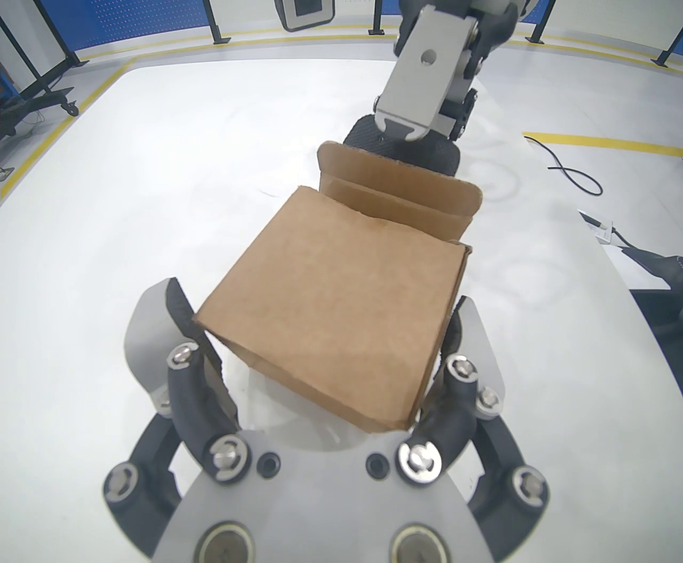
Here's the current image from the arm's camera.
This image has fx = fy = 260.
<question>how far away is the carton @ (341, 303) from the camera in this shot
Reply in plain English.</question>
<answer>Relative to the camera, the carton @ (341, 303) sits at a depth of 9.9 cm.</answer>
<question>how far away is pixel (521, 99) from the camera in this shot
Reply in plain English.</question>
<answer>Relative to the camera, pixel (521, 99) sits at a depth of 152.9 cm.</answer>
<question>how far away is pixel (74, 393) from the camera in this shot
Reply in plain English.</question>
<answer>Relative to the camera, pixel (74, 393) sits at a depth of 14.9 cm.</answer>
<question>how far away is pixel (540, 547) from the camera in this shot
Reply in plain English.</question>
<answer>Relative to the camera, pixel (540, 547) sits at a depth of 11.1 cm.</answer>
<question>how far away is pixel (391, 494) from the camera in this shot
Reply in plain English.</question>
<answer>Relative to the camera, pixel (391, 494) sits at a depth of 5.3 cm.</answer>
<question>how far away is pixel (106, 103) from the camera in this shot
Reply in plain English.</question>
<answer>Relative to the camera, pixel (106, 103) sits at a depth of 34.8 cm.</answer>
